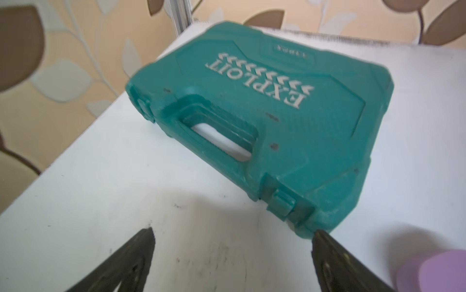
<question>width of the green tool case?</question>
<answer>Roughly 239 mm.</answer>
